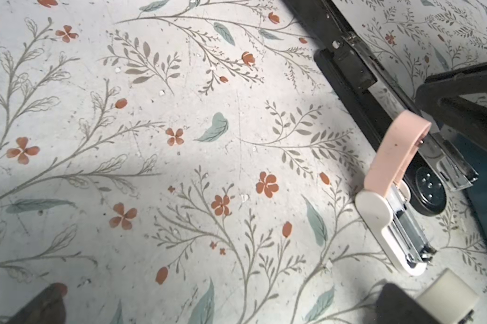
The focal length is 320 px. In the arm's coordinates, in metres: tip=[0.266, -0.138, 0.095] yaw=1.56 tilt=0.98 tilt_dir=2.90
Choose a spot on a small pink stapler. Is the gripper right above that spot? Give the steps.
Small pink stapler: at (383, 199)
Where the gripper would land: (164, 301)
Gap right in the picture ≈ 0.136 m
Gap up in the picture ≈ 0.054 m
Picture right, in the arm's axes = (cos(yaw), sin(yaw)) = (cos(1.56), sin(1.56)) = (0.011, 1.000)
Picture up, in the arm's axes = (-sin(yaw), cos(yaw)) = (-1.000, 0.011)
Move = gap right × picture right + gap up × picture up = 0.136 × (0.011, 1.000) + 0.054 × (-1.000, 0.011) = (-0.053, 0.137) m
Goal = tip + move = (0.266, -0.138) + (-0.053, 0.137) = (0.213, -0.001) m
Distance to move = √((-0.053)² + 0.137²) = 0.147 m
Lined up (within 0.02 m)? 0.147 ≥ 0.02, so no
